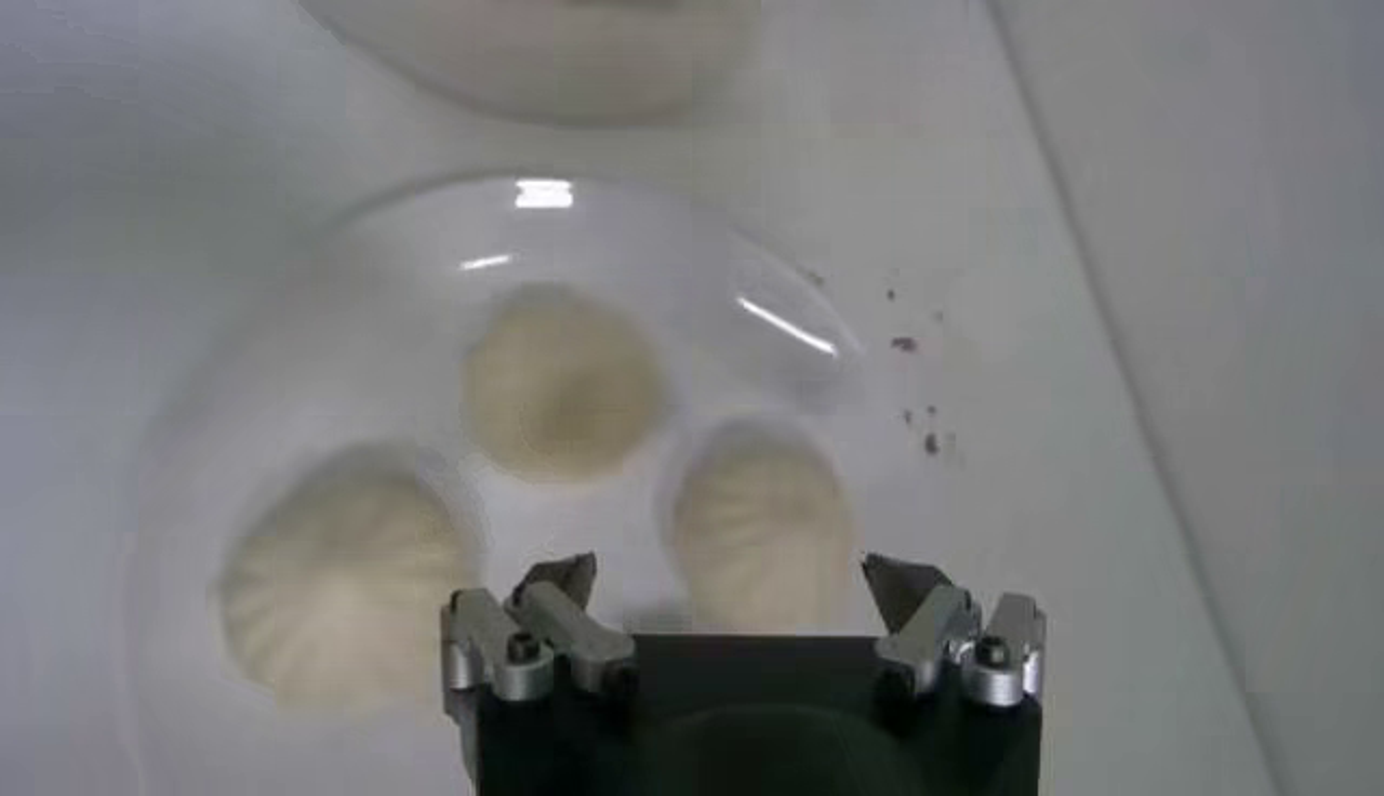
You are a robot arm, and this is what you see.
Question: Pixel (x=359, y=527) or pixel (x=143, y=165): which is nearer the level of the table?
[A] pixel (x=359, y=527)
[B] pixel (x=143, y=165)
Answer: [B] pixel (x=143, y=165)

